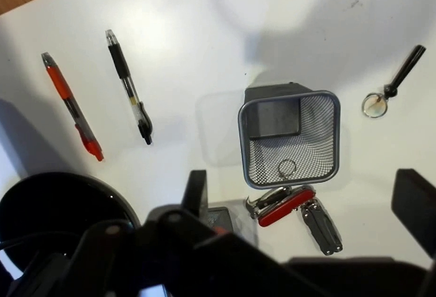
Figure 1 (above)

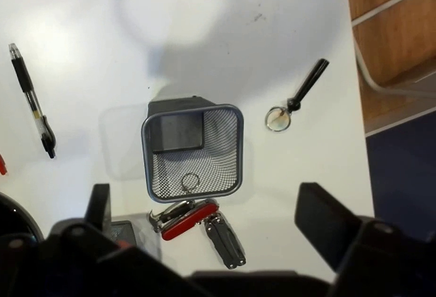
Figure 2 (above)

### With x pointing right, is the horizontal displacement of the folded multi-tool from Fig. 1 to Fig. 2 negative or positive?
negative

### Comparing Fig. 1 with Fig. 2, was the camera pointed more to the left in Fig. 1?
yes

